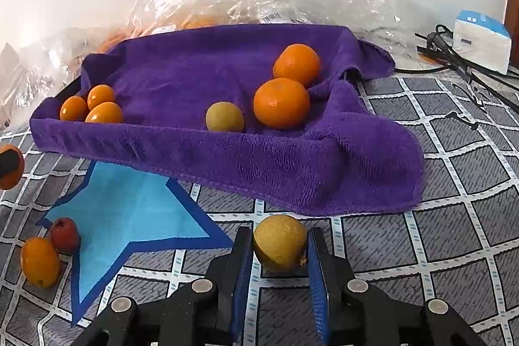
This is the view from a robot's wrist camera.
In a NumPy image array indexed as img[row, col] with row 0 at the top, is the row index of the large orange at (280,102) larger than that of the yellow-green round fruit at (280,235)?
no
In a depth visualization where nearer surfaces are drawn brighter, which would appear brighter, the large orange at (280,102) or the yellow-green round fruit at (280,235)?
the yellow-green round fruit
